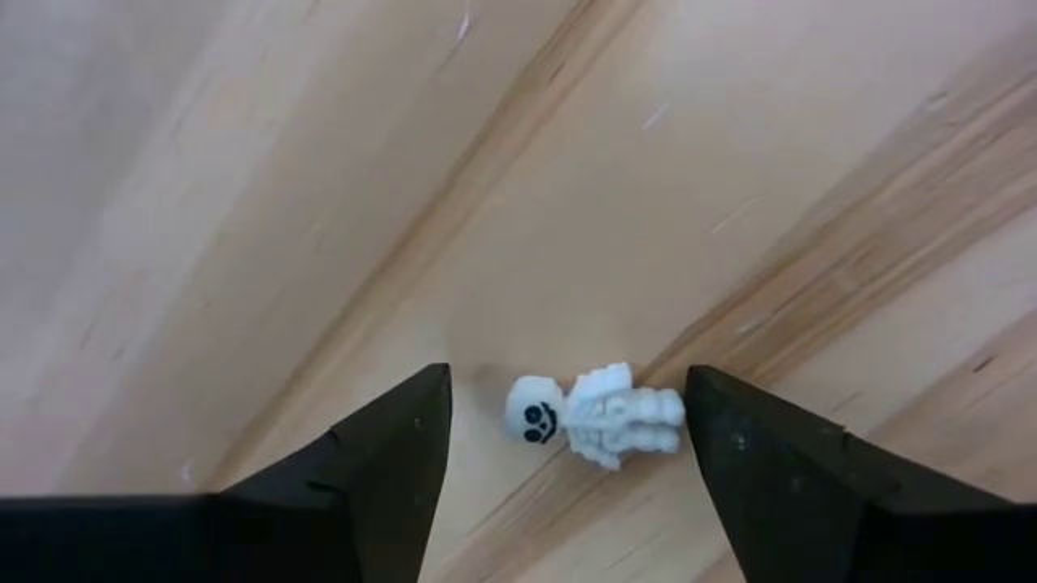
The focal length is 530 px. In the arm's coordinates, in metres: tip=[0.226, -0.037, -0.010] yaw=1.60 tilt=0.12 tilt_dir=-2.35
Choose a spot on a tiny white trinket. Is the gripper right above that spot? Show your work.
Tiny white trinket: at (618, 418)
Going straight down, the gripper lands at: (571, 387)
Offset right in the picture ≈ 0.010 m
Offset up in the picture ≈ -0.003 m
Picture right, in the arm's axes = (cos(yaw), sin(yaw)) = (cos(1.60), sin(1.60)) = (-0.029, 1.000)
Picture up, in the arm's axes = (-sin(yaw), cos(yaw)) = (-1.000, -0.029)
Move = offset right × picture right + offset up × picture up = 0.010 × (-0.029, 1.000) + (-0.003) × (-1.000, -0.029) = (0.003, 0.010) m
New position = tip + move = (0.226, -0.037) + (0.003, 0.010) = (0.229, -0.027) m
Distance to move = √(0.003² + 0.010²) = 0.010 m
Lined up (within 0.02 m)? 0.010 < 0.02, so yes
